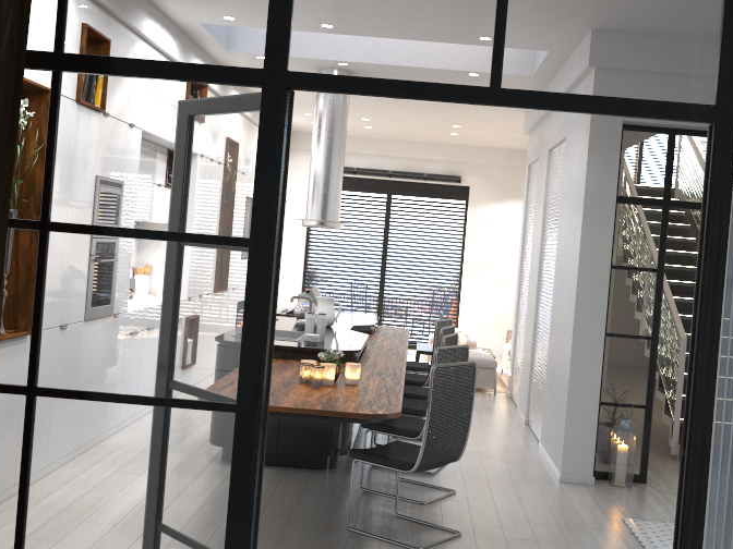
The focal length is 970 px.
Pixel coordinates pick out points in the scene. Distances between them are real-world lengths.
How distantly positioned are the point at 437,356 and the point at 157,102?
11.6 feet

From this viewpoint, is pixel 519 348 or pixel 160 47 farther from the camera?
pixel 519 348

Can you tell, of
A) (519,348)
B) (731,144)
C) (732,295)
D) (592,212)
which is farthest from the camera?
(519,348)

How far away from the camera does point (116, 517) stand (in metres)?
3.05

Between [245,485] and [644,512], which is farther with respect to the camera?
[644,512]

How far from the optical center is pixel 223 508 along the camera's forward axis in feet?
9.94

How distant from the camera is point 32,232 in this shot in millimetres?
3037

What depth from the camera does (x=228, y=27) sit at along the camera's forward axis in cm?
299

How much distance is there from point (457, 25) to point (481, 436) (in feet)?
20.3

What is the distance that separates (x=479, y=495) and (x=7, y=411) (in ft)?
13.6

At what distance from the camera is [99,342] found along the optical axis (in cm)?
304

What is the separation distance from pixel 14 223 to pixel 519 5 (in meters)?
1.70

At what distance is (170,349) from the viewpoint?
119 inches

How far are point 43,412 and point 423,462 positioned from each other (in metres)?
2.70

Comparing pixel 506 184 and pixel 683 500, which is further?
pixel 506 184

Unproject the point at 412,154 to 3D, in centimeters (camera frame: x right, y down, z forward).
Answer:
(74, -193, 1541)

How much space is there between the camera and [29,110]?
3026 millimetres

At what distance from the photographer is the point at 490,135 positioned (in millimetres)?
13858

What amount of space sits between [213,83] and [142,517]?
136 cm

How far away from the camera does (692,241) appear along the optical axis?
11.3m

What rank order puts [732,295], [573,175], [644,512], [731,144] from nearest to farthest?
[732,295], [731,144], [644,512], [573,175]

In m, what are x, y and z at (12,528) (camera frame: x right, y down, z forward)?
(-1.10, 0.79, 3.07)

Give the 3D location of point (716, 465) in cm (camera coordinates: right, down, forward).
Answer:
(98, 54, 268)
